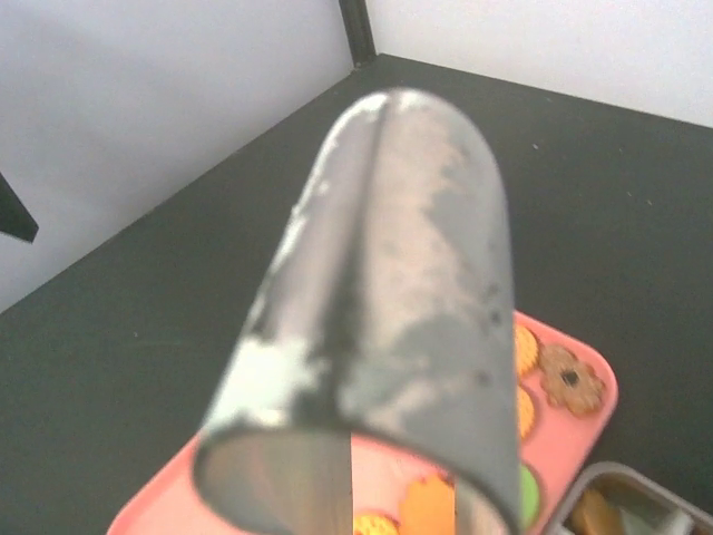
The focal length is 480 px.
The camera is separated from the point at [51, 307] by 51.3 cm.
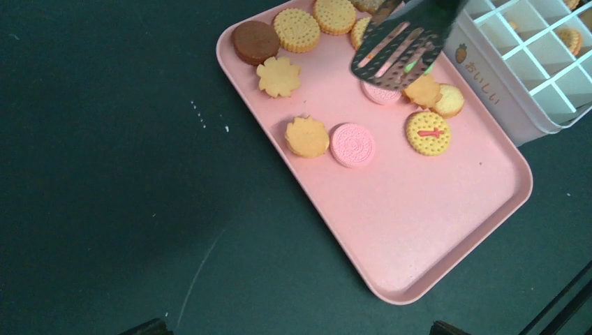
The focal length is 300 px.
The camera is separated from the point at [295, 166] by 28.2 cm.
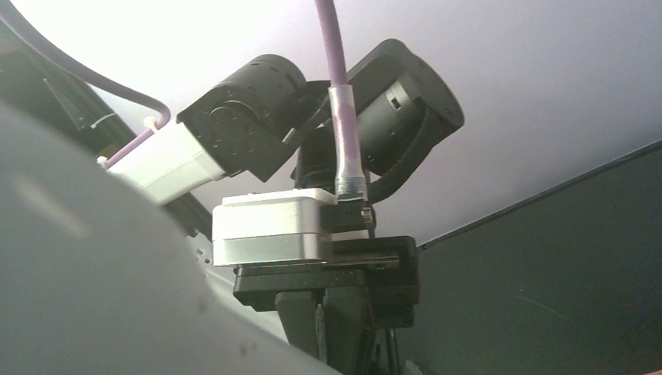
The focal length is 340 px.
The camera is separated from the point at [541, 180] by 60.4 cm.
